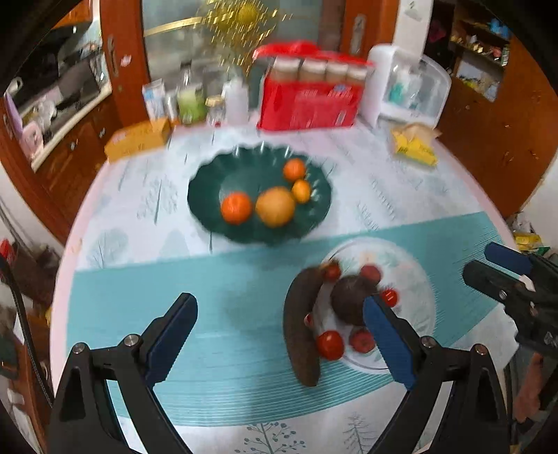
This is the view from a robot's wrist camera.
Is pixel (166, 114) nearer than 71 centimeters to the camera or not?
Yep
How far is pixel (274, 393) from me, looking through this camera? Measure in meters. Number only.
0.194
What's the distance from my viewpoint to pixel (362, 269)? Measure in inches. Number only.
10.5
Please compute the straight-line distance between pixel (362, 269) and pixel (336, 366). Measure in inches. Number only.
5.1
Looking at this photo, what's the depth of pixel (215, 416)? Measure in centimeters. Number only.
17.1
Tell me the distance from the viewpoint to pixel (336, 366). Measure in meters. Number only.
0.213
